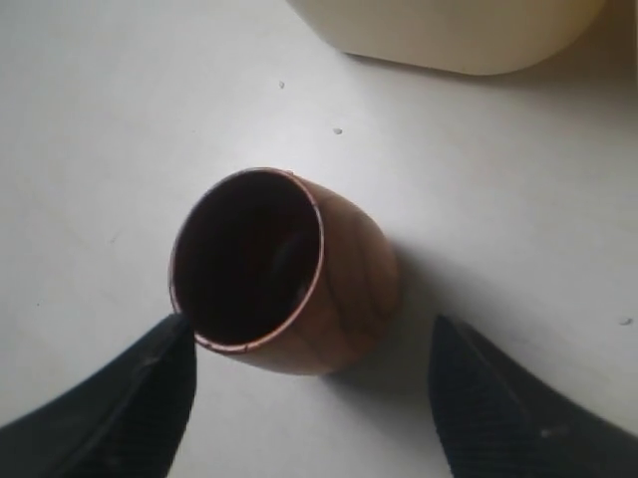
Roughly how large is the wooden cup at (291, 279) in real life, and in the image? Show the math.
Physical span ≈ 8.8 cm
Edges: (181, 230), (388, 323)
Span in pixels = √((388 - 181)² + (323 - 230)²) = 227 px
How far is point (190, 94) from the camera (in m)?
0.343
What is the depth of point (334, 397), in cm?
22.2
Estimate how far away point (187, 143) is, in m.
0.328
